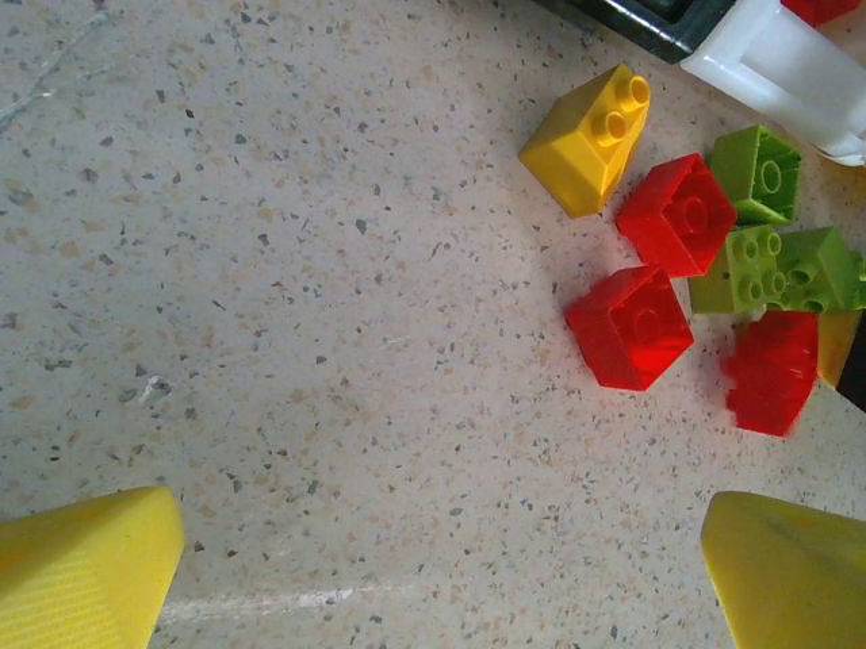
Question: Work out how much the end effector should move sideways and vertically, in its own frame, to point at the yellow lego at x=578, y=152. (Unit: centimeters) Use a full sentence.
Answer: The alignment correction needed for the yellow lego at x=578, y=152 in the end effector's frame is 4.1 centimetres right and 4.7 centimetres up.

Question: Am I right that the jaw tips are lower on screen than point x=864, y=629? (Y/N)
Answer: N.

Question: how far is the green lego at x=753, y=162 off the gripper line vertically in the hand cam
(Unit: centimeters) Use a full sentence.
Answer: In the eye-in-hand camera, the up/down gap between the gripper's aim and the green lego at x=753, y=162 is 3.7 centimetres up.

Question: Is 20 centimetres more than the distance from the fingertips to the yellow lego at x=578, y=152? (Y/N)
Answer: Y

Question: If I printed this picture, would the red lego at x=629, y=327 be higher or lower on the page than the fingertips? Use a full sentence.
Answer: In the picture, the red lego at x=629, y=327 appears higher than the fingertips.

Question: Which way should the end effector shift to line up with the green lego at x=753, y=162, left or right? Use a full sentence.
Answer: Aligning the TCP with the green lego at x=753, y=162 requires a shift to the right.

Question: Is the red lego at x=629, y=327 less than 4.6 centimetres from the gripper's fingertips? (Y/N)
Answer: N

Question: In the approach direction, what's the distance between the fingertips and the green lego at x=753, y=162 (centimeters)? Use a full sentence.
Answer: In the pointing direction, the distance still to close between the jaws and the green lego at x=753, y=162 is 14.2 centimetres.

